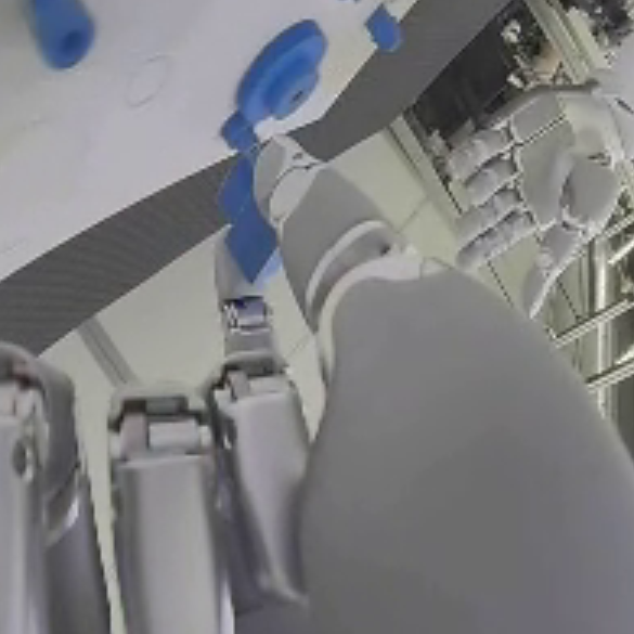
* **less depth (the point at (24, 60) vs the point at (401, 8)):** the point at (24, 60)
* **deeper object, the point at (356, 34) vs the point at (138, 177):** the point at (356, 34)
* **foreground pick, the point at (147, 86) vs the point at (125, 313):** the point at (147, 86)
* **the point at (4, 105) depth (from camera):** 111 mm
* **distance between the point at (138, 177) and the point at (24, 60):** 128 mm
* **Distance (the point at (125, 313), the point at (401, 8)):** 985 mm
